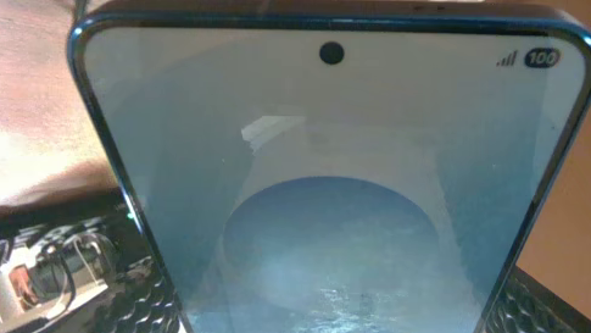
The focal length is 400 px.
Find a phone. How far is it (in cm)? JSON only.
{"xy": [335, 134], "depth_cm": 6.5}
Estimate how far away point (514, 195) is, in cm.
7.2
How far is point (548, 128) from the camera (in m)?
0.064
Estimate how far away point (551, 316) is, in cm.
6.9
